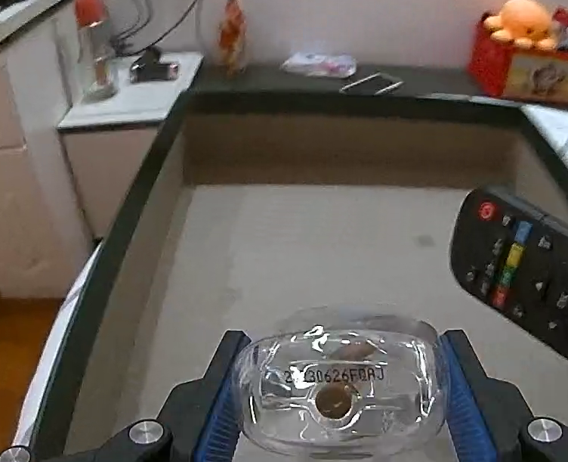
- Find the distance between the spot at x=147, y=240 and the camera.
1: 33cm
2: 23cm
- 2
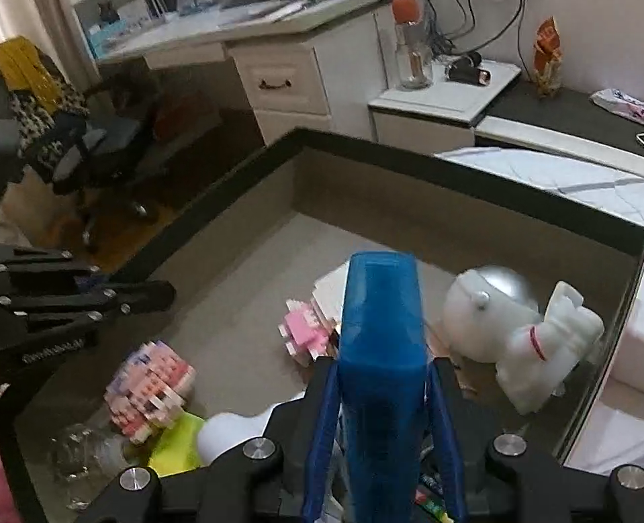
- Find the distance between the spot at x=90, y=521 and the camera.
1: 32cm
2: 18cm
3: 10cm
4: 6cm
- 4
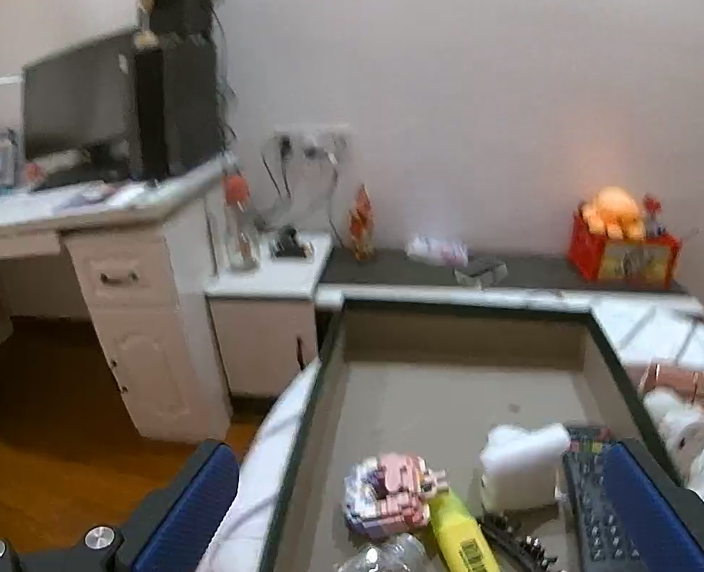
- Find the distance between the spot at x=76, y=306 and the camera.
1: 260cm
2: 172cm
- 2
